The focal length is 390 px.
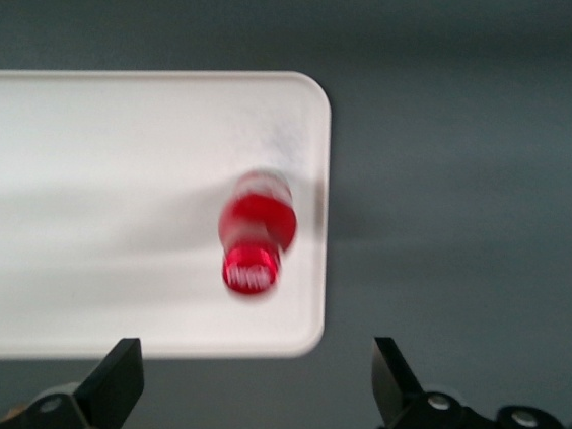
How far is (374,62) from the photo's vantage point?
1.101 feet

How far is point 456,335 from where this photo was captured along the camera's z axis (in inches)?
16.05

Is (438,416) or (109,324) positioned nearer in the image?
(438,416)

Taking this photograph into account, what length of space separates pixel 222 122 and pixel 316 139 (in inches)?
3.32

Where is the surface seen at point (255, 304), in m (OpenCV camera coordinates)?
(-0.030, 0.088, 0.382)

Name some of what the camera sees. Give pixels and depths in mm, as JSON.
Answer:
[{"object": "tray", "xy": [100, 221], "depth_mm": 355}, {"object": "bottle", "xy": [256, 236], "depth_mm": 194}]

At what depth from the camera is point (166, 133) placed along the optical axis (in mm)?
339

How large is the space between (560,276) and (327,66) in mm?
314

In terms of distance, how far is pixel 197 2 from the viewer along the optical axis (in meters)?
0.315

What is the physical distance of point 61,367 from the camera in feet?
1.287

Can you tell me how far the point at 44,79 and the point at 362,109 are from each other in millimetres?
273

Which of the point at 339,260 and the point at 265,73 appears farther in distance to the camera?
the point at 339,260

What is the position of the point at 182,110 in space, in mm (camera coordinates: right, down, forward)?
(-90, -90, 335)

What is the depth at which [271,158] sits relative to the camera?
35.0 cm

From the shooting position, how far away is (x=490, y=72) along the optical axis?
0.344 meters

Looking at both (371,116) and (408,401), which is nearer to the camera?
(408,401)

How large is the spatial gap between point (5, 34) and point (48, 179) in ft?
0.398

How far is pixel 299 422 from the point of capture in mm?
424
